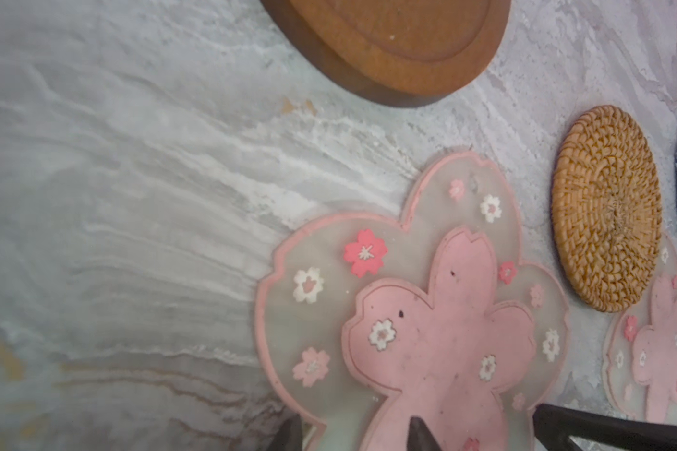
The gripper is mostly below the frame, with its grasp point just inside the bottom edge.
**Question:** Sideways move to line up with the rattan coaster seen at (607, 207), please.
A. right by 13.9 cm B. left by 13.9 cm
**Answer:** A

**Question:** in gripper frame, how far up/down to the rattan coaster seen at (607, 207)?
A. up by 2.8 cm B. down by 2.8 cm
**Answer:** A

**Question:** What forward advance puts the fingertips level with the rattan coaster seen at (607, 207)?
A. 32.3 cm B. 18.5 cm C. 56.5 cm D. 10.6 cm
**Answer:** D

